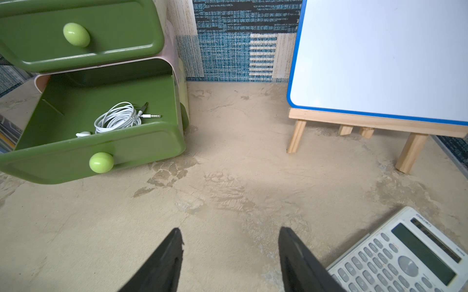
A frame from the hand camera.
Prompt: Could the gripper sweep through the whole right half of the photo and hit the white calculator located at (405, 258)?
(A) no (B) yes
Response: B

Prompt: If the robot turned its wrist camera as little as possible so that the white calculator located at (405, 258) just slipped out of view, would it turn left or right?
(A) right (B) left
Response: B

